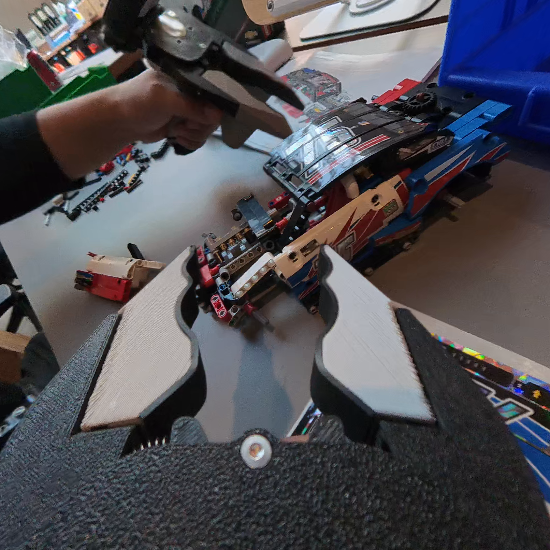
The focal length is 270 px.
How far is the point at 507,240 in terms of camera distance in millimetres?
183

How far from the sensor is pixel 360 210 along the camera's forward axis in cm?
18.0

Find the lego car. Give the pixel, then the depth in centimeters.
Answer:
(374,203), 18.2 centimeters

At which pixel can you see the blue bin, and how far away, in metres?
(516, 54), 0.233 metres

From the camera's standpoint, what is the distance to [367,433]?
65 millimetres

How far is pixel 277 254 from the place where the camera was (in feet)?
0.647

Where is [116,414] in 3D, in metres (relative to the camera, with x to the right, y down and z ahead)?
(-0.036, 0.031, 0.059)

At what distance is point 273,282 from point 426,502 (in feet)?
0.590

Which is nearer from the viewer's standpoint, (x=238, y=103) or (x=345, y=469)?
(x=345, y=469)

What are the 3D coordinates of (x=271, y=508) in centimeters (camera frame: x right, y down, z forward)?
(-0.1, 3.8, 4.4)

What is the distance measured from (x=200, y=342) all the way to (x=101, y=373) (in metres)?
0.162

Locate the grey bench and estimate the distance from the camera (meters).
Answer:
[463,266], 0.184 meters

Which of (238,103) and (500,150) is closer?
(500,150)

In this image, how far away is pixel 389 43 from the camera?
0.377m

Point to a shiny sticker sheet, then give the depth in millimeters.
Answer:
(534, 426), 133 millimeters

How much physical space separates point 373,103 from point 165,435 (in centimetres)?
26.7

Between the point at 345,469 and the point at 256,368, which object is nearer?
the point at 345,469

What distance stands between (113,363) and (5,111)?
999 mm

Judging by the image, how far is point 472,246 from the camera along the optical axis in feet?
0.620

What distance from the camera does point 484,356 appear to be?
0.154 meters

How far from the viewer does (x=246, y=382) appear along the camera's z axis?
0.193 metres
